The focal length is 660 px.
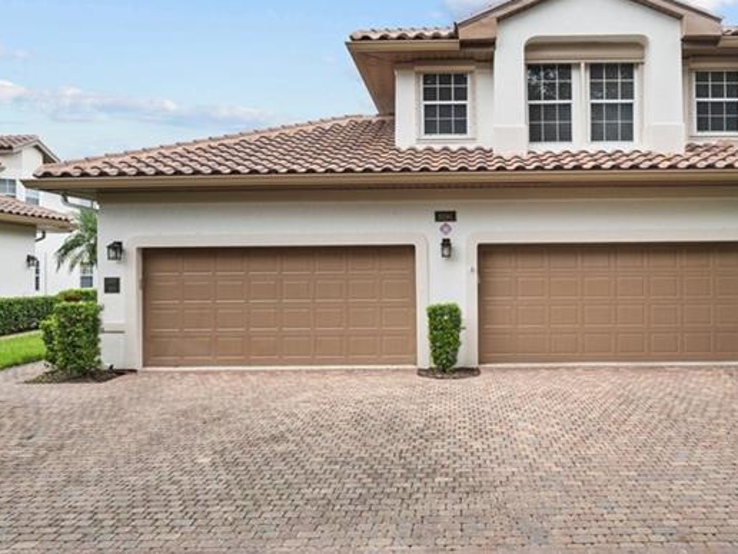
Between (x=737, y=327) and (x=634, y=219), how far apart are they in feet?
9.09

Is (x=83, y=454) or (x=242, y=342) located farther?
(x=242, y=342)

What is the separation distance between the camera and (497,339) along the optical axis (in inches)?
474

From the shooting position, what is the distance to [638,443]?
271 inches

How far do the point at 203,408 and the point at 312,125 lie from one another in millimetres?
8238

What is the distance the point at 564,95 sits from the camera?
42.3 feet

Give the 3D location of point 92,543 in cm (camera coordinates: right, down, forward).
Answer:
(-196, 193, 510)

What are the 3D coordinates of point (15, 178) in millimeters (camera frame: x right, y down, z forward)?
(-14016, -3991, 28550)

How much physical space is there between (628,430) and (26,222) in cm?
1948

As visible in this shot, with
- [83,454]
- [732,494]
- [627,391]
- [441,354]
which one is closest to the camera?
[732,494]

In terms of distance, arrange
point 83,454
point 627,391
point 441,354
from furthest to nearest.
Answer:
point 441,354 > point 627,391 > point 83,454

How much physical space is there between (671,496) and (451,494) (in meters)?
1.86

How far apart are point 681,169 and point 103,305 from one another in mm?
10465

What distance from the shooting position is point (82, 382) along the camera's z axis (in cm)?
1171

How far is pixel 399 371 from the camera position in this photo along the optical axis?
38.9 feet

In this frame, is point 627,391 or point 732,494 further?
point 627,391

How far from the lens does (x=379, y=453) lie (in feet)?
23.0

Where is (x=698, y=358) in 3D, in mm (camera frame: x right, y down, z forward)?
(6086, 1503, 11539)

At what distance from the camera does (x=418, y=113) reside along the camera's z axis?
13390 millimetres

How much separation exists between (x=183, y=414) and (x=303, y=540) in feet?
15.3

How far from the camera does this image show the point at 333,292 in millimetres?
12318

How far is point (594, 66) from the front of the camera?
12.8 meters

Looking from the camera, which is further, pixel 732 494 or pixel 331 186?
pixel 331 186
